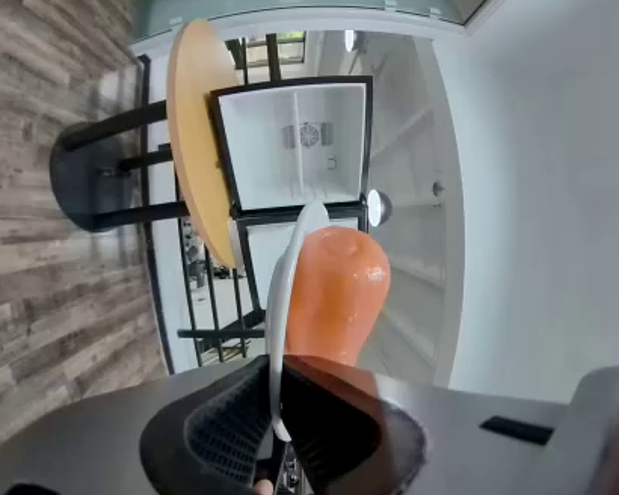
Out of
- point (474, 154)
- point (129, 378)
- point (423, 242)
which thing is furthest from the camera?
point (423, 242)

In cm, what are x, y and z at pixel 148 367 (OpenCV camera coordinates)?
(-100.6, 78.9, 114.4)

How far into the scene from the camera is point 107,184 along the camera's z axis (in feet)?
2.924

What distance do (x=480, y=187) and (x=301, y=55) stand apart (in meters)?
4.245

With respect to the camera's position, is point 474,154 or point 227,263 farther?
point 474,154

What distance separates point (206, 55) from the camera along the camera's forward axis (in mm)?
530

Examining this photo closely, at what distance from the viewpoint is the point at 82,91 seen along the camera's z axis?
0.636m

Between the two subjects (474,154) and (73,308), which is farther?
(474,154)

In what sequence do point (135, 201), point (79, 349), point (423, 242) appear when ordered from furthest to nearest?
point (423, 242) → point (135, 201) → point (79, 349)

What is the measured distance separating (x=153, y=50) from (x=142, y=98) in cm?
35.6

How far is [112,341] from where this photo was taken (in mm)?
864

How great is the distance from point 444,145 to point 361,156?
49.90 inches

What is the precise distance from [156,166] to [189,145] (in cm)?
109.8

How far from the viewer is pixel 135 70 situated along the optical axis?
3.305 ft

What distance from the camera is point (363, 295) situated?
0.115 metres

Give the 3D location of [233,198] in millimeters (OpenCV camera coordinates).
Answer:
(-259, -170, 741)

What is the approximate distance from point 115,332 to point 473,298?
230.6cm

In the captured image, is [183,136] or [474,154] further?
[474,154]

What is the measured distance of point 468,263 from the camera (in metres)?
1.484

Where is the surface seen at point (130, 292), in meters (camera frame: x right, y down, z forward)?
(-1.024, 0.266, 1.064)

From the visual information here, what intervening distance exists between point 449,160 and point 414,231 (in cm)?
221.9

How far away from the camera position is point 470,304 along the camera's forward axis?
1.530 m

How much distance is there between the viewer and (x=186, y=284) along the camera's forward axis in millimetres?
1451
